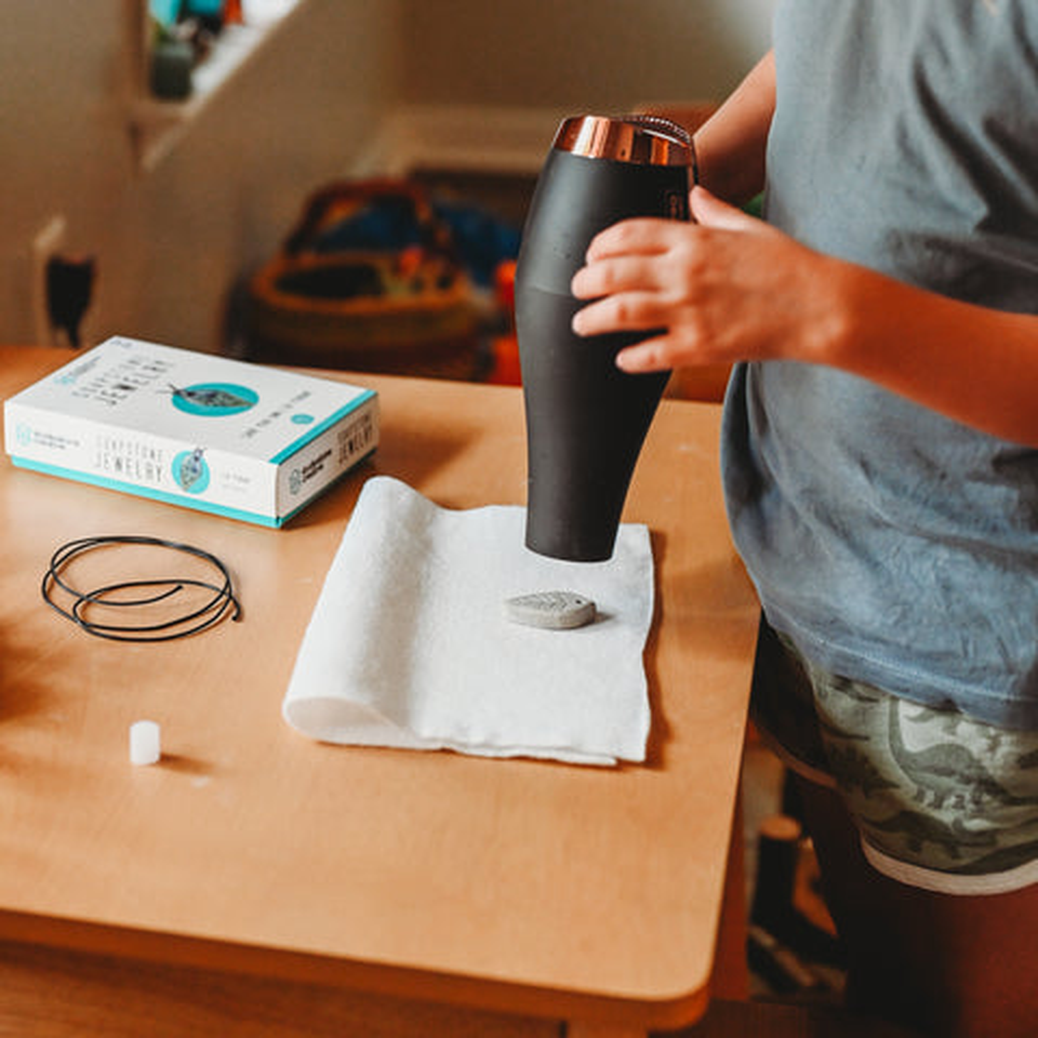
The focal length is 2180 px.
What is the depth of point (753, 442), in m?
1.186
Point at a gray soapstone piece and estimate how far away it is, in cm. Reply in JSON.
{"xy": [552, 610], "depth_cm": 110.8}
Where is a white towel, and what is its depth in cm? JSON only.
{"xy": [461, 641], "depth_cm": 109.9}
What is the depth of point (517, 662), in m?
1.081
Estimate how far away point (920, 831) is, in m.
1.117
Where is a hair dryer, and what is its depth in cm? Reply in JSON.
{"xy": [567, 362], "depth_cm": 104.3}
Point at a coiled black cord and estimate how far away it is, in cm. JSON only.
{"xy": [158, 584], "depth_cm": 114.8}
